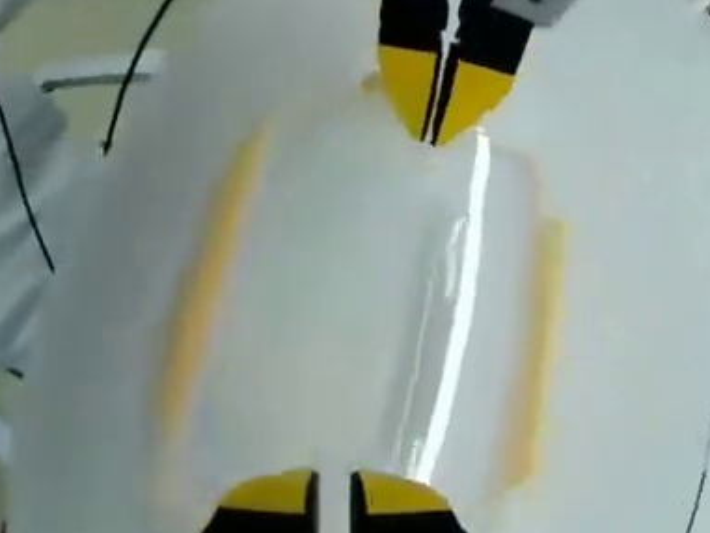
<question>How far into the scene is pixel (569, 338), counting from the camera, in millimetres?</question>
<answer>about 239 mm</answer>
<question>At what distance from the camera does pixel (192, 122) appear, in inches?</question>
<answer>about 9.7 in</answer>
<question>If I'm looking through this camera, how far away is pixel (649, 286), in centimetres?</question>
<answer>about 26.6 cm</answer>
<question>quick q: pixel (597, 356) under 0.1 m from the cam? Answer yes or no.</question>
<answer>no</answer>
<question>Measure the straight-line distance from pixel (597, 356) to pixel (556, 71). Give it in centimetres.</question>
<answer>about 27.5 cm</answer>
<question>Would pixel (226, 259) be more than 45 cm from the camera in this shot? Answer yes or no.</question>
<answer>no</answer>
